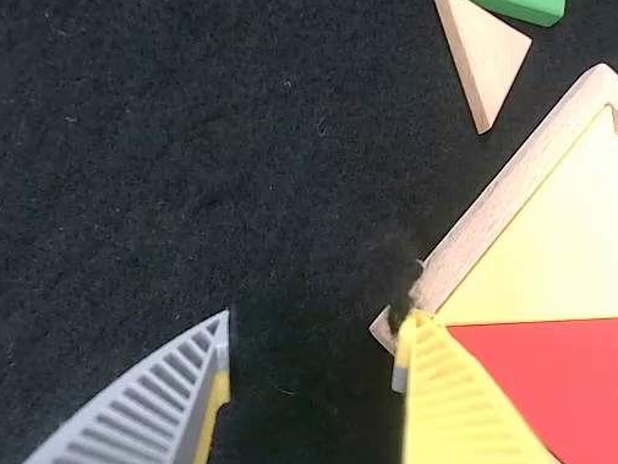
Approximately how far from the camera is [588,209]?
0.614 ft

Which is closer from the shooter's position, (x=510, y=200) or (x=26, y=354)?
(x=26, y=354)

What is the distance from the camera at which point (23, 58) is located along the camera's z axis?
0.15m

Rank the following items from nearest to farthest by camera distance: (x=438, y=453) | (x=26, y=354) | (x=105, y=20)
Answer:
(x=438, y=453), (x=26, y=354), (x=105, y=20)

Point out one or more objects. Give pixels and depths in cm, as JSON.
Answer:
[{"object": "tan triangle", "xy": [481, 49], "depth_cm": 18.5}]

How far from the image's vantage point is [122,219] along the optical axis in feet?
0.50

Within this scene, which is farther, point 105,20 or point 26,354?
point 105,20

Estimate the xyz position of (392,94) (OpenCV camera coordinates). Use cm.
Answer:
(2.6, -4.3, 18.0)

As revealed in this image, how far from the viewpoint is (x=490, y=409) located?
4.05 inches

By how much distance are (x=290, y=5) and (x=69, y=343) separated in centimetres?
12.1

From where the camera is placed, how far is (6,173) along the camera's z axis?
0.15m

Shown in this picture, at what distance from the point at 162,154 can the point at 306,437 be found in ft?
0.30

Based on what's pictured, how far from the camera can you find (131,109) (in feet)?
0.52

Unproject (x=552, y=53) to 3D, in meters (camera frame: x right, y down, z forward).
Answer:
(0.082, -0.060, 0.197)

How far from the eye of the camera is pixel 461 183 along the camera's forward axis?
0.18 m

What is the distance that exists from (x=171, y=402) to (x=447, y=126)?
12.5cm

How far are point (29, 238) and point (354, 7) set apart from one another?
12.1cm

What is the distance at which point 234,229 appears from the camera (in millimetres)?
160
